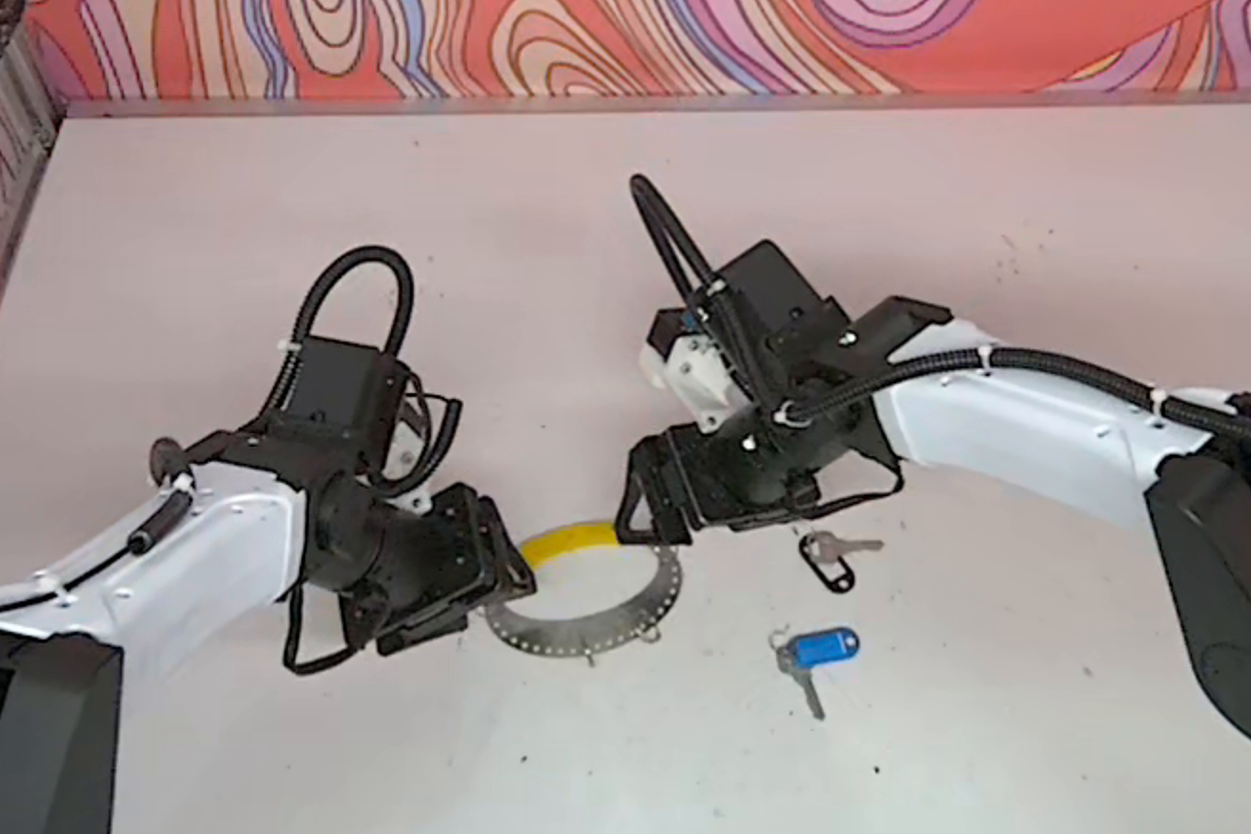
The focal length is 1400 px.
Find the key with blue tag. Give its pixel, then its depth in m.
(836, 646), 0.919 m
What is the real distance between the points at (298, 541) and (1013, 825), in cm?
49.6
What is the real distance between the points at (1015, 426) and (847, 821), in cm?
35.2
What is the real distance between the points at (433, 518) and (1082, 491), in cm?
39.3
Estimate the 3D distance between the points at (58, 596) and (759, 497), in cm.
43.6
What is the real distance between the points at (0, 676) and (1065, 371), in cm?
45.2
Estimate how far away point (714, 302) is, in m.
0.808
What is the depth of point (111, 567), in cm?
53.8
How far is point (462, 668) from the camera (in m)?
0.914
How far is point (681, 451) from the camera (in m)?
0.846
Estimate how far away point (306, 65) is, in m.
1.246
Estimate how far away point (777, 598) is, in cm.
94.2
